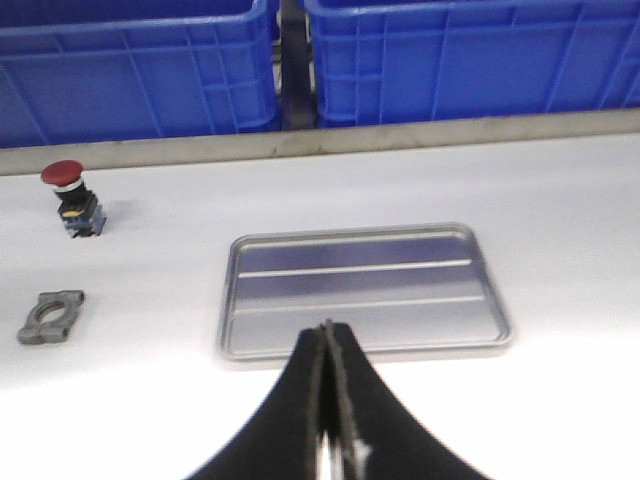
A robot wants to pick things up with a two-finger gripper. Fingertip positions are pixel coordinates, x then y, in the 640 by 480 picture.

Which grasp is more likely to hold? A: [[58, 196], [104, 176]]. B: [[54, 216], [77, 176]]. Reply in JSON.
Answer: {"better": "B", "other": "finger_hits_object"}

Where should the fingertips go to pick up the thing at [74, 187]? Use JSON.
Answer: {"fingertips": [[41, 206], [102, 185]]}

